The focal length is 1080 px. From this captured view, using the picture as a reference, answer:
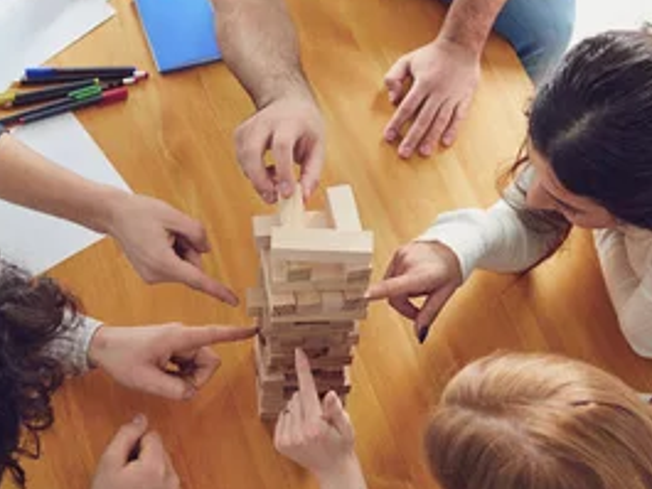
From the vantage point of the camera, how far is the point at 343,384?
1.39 metres

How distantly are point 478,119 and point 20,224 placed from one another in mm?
696

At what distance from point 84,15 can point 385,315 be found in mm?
677

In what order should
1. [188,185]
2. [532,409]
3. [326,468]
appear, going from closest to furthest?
[532,409] → [326,468] → [188,185]

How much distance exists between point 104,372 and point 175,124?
0.40m

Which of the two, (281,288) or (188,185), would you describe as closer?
(281,288)

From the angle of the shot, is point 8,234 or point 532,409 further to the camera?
point 8,234

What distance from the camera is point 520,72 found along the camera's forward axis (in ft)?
5.63

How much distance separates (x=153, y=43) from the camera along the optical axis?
5.43ft

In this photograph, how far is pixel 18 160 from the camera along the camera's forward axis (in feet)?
4.80

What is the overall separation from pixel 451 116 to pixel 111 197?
20.2 inches

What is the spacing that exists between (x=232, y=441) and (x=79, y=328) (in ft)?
0.81

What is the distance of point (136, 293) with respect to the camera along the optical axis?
1.48 meters

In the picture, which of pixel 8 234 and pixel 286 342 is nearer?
pixel 286 342

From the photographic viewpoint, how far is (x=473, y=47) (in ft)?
5.41

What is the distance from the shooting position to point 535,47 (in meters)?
1.88

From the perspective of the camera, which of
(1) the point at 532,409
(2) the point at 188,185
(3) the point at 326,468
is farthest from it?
(2) the point at 188,185

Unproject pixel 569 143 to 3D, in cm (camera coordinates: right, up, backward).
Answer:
(29, 12, -134)

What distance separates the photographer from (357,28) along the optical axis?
1.72 metres

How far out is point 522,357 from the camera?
118 cm

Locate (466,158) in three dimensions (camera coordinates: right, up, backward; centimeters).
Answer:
(20, 13, -161)

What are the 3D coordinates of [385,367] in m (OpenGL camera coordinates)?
(0.08, -0.16, -1.45)

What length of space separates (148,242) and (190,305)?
0.39 ft
